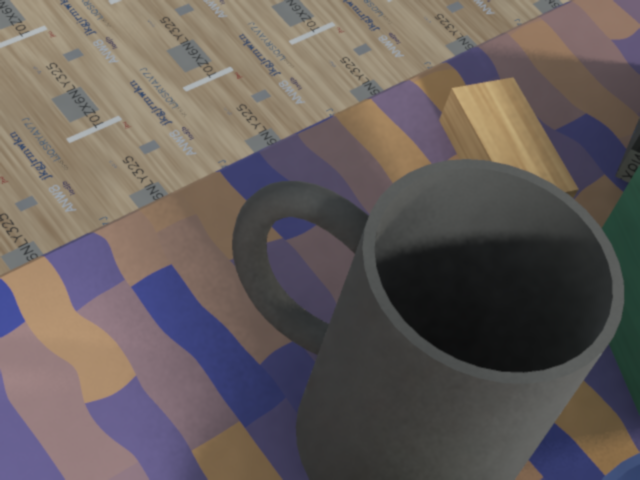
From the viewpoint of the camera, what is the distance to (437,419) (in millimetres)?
342

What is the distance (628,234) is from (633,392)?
0.051 meters

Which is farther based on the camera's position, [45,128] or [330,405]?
[45,128]

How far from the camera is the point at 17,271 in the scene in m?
0.427

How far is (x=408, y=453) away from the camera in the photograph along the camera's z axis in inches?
14.11

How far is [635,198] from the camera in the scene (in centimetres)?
42.7

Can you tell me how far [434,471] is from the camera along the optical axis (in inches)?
14.26

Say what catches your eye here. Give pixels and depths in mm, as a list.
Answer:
- mug (464, 292): 406 mm

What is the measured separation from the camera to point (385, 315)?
32.9 cm

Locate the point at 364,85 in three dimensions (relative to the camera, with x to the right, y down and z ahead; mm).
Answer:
(56, -194, 1731)

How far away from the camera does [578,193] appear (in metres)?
0.490

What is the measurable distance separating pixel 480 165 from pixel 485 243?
0.106 feet

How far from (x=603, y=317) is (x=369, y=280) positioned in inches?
2.44

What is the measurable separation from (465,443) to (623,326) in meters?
0.114

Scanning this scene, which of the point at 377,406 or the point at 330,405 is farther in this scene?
the point at 330,405

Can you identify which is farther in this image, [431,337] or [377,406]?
[431,337]

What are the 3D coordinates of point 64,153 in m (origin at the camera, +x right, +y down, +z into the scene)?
(-0.293, -0.099, 1.579)

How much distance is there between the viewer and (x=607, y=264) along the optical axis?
352 millimetres
